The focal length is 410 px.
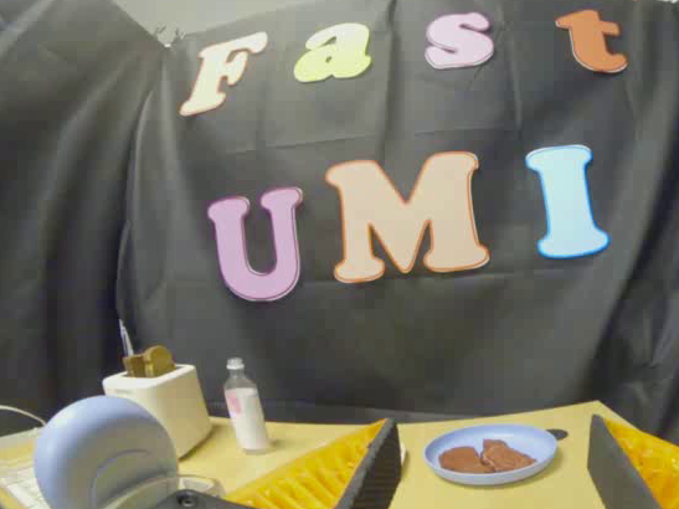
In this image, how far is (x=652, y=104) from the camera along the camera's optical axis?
2.536ft

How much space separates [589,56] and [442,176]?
60.8cm

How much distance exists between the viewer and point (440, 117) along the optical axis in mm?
974

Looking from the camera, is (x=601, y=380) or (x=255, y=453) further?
(x=601, y=380)

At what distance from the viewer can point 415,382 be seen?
931 millimetres

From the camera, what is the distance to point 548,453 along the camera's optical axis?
45.8cm

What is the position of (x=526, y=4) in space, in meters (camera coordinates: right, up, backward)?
(0.472, 0.910, -0.942)

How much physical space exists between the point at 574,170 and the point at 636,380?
0.606 metres

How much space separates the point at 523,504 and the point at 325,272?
2.466 feet

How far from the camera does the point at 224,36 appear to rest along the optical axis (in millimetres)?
1215

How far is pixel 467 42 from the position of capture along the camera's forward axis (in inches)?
38.65

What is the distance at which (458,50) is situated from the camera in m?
0.985

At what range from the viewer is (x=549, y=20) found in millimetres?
915

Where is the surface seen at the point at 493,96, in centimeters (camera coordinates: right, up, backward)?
(36.7, 48.4, -93.9)

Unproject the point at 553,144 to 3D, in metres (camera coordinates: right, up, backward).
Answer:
(0.510, 0.327, -0.880)

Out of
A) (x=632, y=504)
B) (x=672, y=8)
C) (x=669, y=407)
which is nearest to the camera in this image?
(x=632, y=504)

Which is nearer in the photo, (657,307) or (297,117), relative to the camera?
(657,307)

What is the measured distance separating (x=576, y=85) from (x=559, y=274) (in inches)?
23.93

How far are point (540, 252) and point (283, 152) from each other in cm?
73.4

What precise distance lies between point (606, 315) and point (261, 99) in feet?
3.738

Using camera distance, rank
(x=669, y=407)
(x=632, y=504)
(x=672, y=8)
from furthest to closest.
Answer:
(x=672, y=8), (x=669, y=407), (x=632, y=504)

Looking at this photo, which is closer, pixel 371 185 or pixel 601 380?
pixel 601 380

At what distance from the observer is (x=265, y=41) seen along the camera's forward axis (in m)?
1.161
